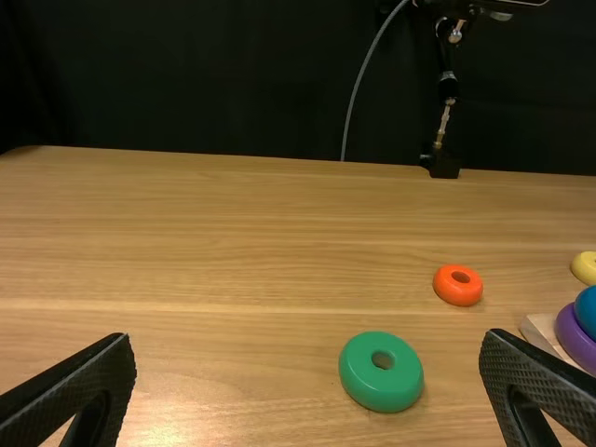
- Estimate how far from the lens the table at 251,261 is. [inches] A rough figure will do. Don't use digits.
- Fourteen inches.
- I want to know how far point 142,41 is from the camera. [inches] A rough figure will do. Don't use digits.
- Twenty-four inches.
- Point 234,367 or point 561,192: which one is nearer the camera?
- Point 234,367.
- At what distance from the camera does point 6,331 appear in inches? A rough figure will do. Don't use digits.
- Eleven inches.
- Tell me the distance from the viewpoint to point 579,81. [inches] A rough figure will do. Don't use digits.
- Twenty-six inches.
